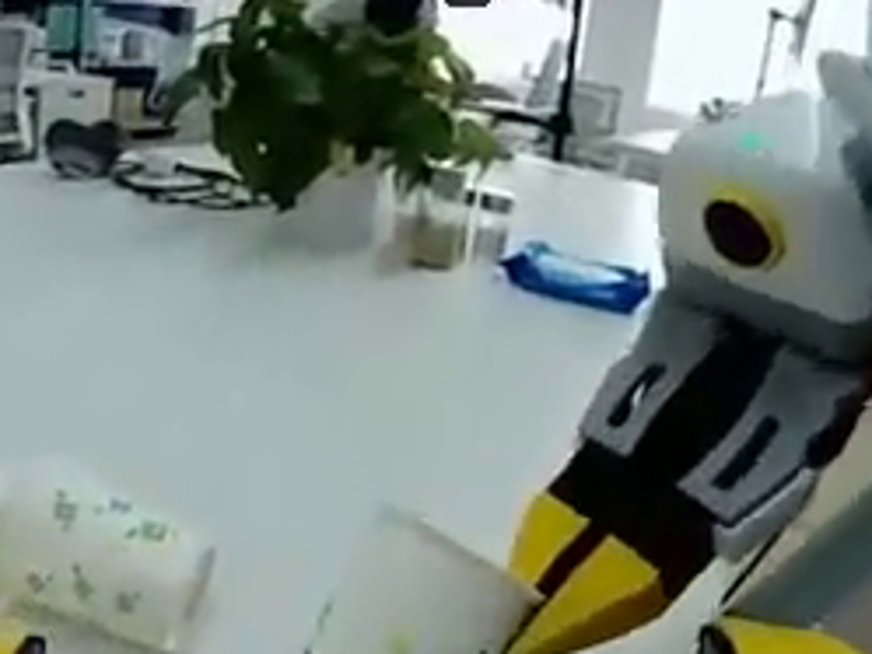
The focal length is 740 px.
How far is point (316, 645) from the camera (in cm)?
19.9
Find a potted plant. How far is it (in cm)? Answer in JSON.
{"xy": [323, 110], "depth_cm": 80.9}
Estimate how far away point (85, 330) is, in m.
0.592
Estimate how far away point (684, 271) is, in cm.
22.0
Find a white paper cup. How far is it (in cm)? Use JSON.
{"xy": [89, 554], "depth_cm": 26.7}
